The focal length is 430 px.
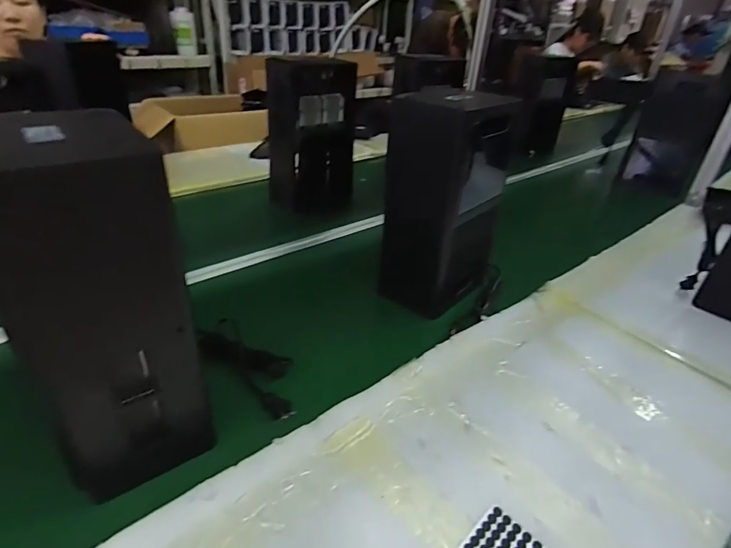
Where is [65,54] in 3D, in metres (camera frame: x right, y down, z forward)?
(-0.690, -0.506, 0.999)

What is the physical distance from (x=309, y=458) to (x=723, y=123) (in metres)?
1.440

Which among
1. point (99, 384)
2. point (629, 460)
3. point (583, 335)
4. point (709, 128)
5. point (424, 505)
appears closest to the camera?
point (99, 384)

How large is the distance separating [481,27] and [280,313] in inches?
58.23

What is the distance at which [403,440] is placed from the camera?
1.739 feet

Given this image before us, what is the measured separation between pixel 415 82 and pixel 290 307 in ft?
2.750

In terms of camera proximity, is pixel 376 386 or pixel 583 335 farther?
pixel 583 335

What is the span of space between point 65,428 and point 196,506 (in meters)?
0.145

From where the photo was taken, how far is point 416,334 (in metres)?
0.707

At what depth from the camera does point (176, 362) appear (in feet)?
1.424

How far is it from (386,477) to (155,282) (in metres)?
0.321

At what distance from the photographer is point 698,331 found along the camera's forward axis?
82.1 cm

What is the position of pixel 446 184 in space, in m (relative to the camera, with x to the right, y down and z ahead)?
(0.122, -0.136, 0.660)

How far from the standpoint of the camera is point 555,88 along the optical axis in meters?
1.611

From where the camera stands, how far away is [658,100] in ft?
4.664

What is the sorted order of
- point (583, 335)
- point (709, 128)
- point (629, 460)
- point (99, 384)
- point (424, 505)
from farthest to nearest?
point (709, 128), point (583, 335), point (629, 460), point (424, 505), point (99, 384)

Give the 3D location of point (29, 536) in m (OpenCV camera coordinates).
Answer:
(-0.526, 0.412, 0.680)

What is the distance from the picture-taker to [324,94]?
3.536 ft

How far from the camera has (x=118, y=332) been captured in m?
0.395

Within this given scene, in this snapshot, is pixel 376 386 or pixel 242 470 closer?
pixel 242 470

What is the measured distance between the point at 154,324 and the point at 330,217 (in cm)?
82.8

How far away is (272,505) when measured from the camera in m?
0.446

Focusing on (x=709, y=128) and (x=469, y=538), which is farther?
(x=709, y=128)
